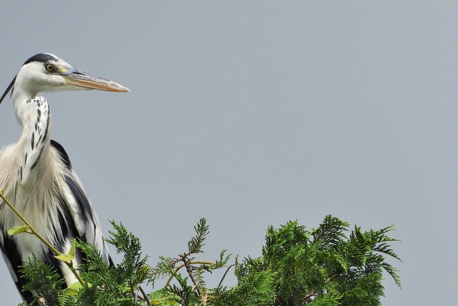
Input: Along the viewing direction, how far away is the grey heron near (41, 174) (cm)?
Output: 174.1 centimetres
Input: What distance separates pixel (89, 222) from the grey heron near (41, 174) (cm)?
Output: 12.1 centimetres
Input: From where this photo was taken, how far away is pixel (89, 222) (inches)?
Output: 70.5 inches
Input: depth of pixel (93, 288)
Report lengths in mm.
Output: 1057 millimetres
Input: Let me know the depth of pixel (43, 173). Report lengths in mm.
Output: 1745 millimetres
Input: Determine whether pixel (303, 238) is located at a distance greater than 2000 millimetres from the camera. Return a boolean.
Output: false
